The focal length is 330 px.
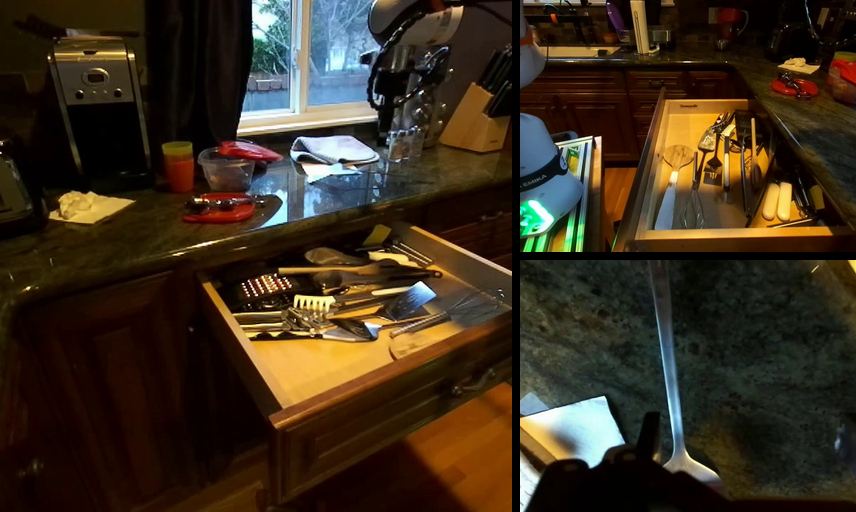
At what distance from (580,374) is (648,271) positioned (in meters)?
0.101

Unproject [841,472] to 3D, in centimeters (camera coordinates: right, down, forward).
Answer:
(14.0, 7.9, 30.2)

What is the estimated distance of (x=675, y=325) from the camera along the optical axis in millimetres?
257

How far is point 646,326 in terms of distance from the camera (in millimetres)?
259

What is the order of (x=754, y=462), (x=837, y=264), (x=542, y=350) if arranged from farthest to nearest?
(x=754, y=462) > (x=542, y=350) > (x=837, y=264)

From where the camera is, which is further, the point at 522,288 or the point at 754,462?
the point at 754,462

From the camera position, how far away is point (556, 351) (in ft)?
0.885

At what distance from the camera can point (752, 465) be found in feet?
0.997

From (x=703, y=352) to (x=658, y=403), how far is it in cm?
5.9

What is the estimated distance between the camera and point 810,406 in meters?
0.279

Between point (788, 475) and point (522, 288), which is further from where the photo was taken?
point (788, 475)

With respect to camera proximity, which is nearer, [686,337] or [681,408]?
[686,337]

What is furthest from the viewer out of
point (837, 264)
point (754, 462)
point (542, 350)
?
point (754, 462)

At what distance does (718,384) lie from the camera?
0.275 metres

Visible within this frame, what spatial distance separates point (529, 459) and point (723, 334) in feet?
0.665

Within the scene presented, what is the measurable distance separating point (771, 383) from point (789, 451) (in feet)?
0.223

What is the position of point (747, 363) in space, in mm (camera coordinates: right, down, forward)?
(48, -18, 267)

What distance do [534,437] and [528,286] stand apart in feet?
0.431

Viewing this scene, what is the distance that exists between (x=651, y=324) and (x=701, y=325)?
0.039 metres

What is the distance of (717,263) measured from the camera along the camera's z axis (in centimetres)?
23.9

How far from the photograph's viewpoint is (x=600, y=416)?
0.287m

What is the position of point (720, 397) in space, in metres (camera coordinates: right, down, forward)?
(0.027, 0.010, 0.280)

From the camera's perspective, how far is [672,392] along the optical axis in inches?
11.00
